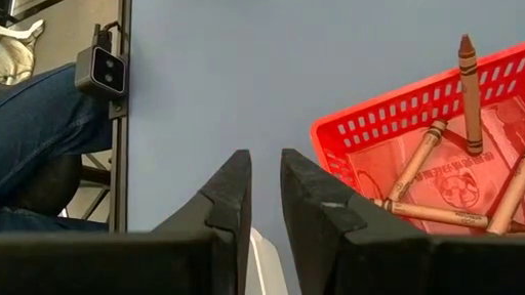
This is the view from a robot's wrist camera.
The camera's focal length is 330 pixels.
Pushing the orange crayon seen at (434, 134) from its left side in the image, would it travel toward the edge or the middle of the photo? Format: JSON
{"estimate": "the edge"}
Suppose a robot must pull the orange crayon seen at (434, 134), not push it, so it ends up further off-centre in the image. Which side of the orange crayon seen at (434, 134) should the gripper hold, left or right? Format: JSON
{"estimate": "right"}
